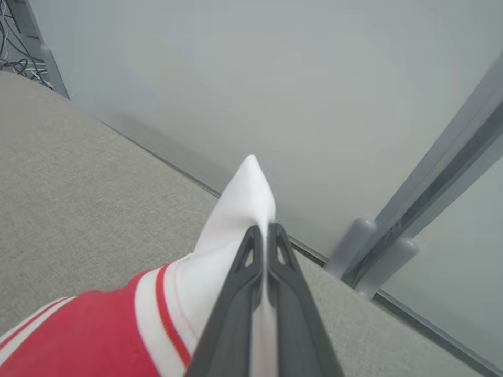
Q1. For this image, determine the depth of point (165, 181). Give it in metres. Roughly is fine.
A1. 0.30 metres

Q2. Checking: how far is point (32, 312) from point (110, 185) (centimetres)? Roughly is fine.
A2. 14 centimetres

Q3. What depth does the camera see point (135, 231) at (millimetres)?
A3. 231 millimetres

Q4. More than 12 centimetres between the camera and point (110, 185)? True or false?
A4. true

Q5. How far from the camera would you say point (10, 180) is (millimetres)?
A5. 252 millimetres

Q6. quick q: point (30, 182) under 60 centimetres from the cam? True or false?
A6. true

